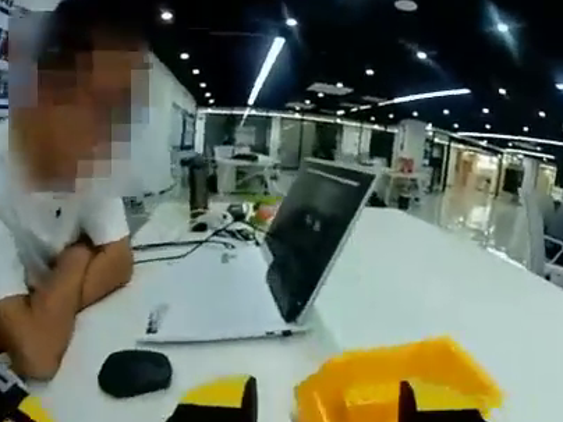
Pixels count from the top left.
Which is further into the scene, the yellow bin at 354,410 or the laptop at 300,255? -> laptop
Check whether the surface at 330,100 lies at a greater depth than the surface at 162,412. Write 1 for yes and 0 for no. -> 1
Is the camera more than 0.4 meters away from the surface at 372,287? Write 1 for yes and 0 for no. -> 1
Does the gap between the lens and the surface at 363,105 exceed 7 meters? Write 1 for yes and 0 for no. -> 0
